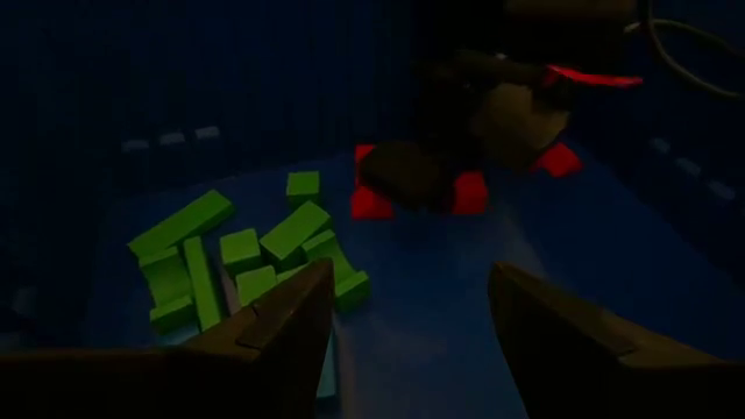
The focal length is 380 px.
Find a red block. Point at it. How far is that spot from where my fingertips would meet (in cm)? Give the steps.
Where the fingertips would meet: pixel (405, 274), depth ≈ 10.9 cm
Red block: pixel (472, 192), depth ≈ 36.3 cm
Ahead = object depth - fingertip depth = 36.3 - 10.9 = 25.4 cm
Right of the fingertips ≈ 8.8 cm
Down from the fingertips ≈ -3.5 cm
Total distance = √(ahead² + right² + down²) = √(25.4² + 8.8² + (-3.5)²) = 27.1 cm
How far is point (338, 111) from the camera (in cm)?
38.7
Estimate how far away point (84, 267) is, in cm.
31.4
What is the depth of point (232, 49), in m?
0.315
